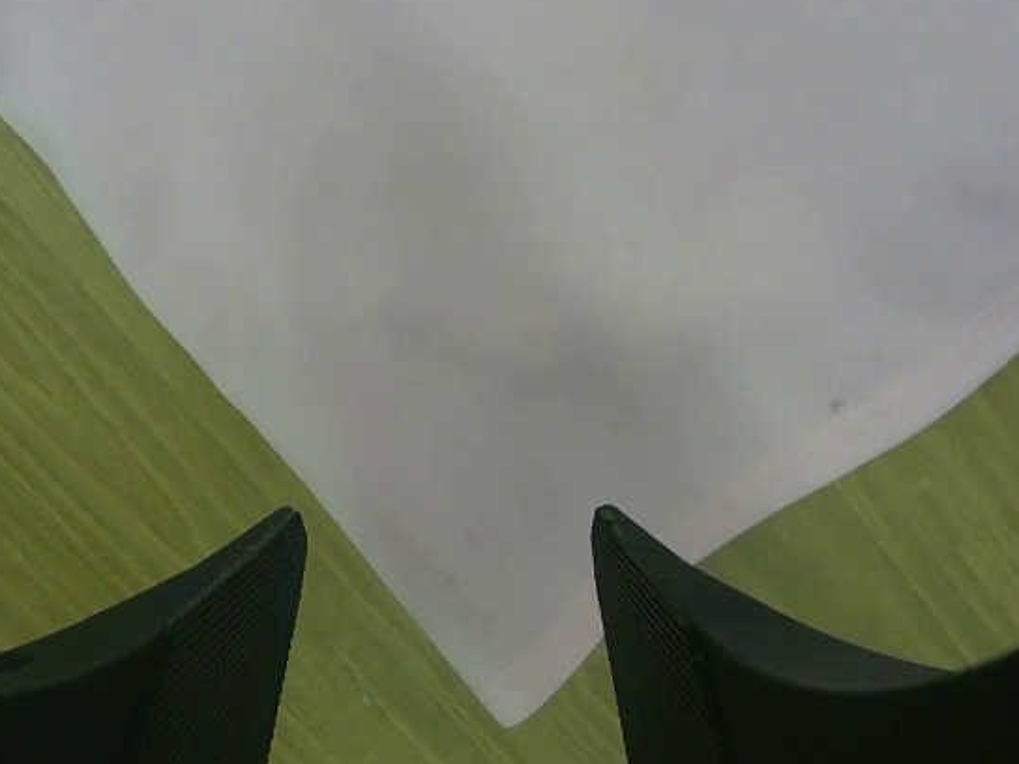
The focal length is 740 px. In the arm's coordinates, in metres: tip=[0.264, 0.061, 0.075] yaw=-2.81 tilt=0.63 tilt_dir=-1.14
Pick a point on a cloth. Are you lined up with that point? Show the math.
Cloth: at (529, 248)
Spot straight below the gripper: (467, 439)
Offset right in the image ≈ 0.017 m
Offset up in the image ≈ 0.053 m
Image right, in the arm's axes = (cos(yaw), sin(yaw)) = (cos(-2.81), sin(-2.81)) = (-0.946, -0.326)
Image up, in the arm's axes = (-sin(yaw), cos(yaw)) = (0.326, -0.946)
Move = offset right × image right + offset up × image up = 0.017 × (-0.946, -0.326) + 0.053 × (0.326, -0.946) = (0.001, -0.056) m
Goal = tip + move = (0.264, 0.061) + (0.001, -0.056) = (0.265, 0.005) m
Length of the move = √(0.001² + (-0.056)²) = 0.056 m
Lined up (within 0.02 m)? 0.056 ≥ 0.02, so no
